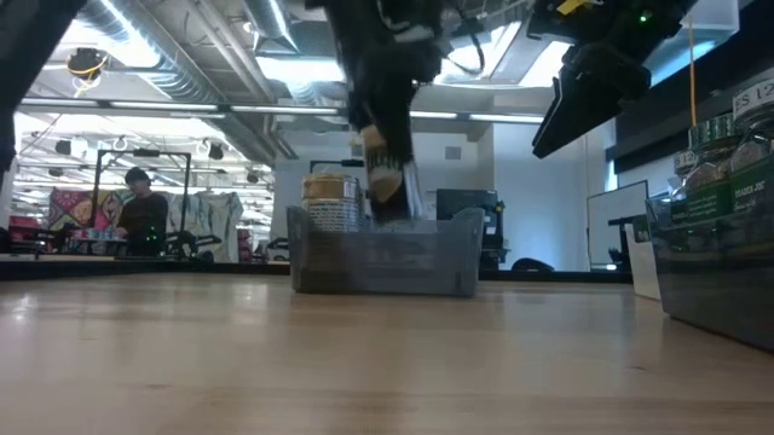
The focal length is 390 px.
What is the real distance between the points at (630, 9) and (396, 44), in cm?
21.8
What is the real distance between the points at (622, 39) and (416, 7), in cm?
21.7
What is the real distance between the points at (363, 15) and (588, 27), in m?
0.221
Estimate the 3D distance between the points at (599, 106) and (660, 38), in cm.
7.9
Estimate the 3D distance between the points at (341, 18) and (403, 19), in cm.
7.6
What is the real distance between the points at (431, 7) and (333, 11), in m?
0.113
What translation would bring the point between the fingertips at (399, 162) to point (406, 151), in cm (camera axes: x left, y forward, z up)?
-0.7, -3.4, 0.7
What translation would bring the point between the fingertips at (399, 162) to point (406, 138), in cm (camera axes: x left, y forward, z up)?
-0.7, -3.8, 2.1
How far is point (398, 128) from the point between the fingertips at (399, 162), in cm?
5.3
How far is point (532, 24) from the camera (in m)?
0.353
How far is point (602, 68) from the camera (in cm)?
28.4
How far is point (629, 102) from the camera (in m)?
0.296
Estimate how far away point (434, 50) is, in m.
0.442
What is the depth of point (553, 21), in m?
0.336
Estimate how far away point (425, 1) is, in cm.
44.1
